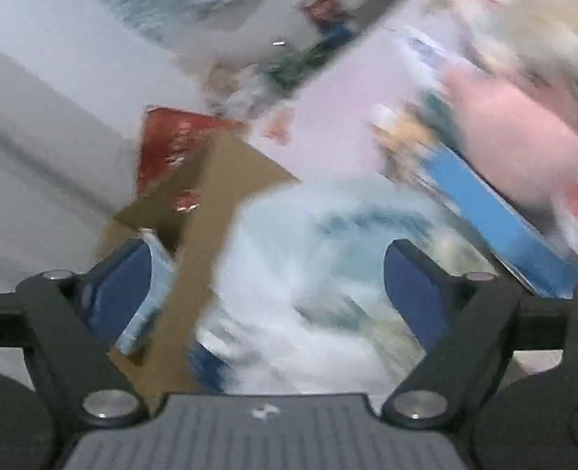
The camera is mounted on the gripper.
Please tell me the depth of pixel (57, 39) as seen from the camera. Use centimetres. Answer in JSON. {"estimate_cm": 170.1}
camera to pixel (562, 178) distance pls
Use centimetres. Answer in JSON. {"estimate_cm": 26.0}
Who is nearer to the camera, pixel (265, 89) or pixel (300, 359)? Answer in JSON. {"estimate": "pixel (300, 359)"}
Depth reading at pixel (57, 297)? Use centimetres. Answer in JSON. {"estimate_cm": 8.4}
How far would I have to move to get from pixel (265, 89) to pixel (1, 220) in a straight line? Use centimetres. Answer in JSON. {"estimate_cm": 111.4}
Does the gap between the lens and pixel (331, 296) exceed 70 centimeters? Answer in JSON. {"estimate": false}
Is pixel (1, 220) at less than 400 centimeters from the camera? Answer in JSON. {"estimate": true}
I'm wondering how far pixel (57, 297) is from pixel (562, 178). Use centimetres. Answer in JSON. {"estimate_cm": 26.1}
